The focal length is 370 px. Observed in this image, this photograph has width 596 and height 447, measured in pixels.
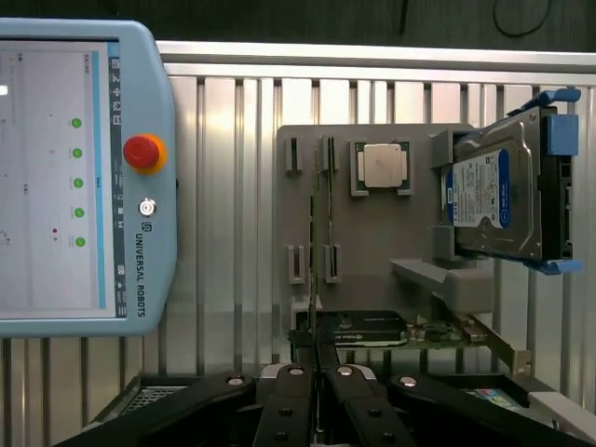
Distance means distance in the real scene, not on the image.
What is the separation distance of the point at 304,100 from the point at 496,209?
0.215 metres

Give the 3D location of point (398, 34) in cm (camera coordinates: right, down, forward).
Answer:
(34.3, -65.7, 123.8)

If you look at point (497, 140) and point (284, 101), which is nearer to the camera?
point (497, 140)

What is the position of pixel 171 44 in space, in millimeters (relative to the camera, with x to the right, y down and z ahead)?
(-129, -190, 375)

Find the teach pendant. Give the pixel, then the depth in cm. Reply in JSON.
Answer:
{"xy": [84, 177], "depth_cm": 34.3}

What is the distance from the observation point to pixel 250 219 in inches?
15.13

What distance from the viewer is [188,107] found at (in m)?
0.378

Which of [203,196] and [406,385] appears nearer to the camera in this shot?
[406,385]

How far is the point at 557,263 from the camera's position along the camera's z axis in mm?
228

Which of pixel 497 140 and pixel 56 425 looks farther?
pixel 56 425

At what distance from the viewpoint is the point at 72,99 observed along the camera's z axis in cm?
33.9

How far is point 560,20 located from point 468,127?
132.9cm

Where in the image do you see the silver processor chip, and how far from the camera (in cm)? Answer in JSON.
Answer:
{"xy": [383, 166], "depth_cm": 36.6}

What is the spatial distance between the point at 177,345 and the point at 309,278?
6.18 inches

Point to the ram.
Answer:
(315, 234)

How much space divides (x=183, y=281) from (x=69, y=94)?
208mm

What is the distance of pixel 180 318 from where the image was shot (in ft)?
1.252

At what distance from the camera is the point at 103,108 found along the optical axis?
0.340 m

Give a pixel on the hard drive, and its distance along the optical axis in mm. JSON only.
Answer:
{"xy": [490, 200], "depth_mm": 289}

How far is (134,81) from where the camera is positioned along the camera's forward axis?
33.6 centimetres

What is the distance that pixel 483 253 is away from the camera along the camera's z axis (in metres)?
0.311
